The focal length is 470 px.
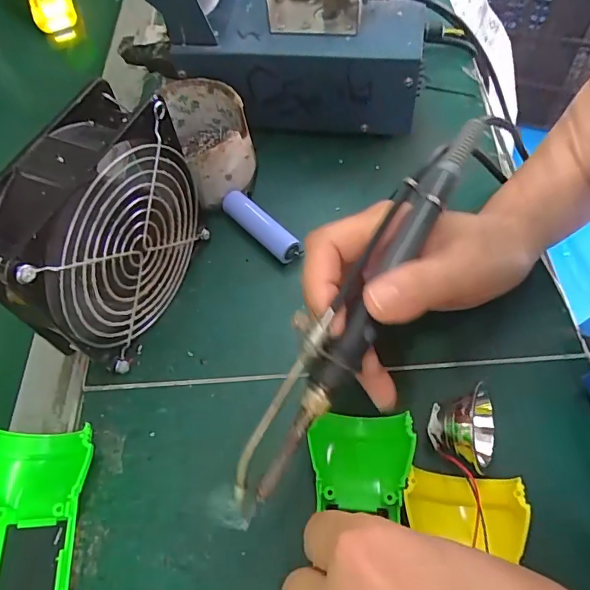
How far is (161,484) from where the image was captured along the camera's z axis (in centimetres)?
25.5

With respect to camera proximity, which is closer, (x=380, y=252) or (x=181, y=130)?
(x=380, y=252)

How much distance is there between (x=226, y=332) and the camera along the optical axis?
0.301 m

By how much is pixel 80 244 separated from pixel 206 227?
12.0cm

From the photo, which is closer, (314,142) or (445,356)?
(445,356)

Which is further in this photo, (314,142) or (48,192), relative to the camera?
(314,142)

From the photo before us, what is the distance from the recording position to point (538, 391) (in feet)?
0.878

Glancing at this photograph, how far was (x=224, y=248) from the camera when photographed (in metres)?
0.330

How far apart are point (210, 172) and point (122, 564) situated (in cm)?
23.1

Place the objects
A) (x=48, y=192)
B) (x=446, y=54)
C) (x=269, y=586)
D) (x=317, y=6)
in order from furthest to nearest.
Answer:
(x=446, y=54) → (x=317, y=6) → (x=269, y=586) → (x=48, y=192)

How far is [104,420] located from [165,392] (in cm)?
3.8

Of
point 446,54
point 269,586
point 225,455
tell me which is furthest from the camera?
point 446,54

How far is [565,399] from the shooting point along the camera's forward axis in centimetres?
26.4

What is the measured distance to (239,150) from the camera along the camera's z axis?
1.062ft

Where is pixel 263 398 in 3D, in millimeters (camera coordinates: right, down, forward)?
(-18, 60, 276)

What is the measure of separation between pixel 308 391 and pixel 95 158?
14.5 centimetres

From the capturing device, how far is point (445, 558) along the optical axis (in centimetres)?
14.8

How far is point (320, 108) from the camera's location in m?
0.358

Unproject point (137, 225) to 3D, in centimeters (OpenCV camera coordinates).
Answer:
(-8.3, -3.7, 25.1)

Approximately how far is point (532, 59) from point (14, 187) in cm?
129.0

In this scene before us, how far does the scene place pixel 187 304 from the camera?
0.311 m

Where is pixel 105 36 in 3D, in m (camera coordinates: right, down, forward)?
(-0.250, -0.341, 0.624)

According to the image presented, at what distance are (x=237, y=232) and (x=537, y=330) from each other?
0.665ft
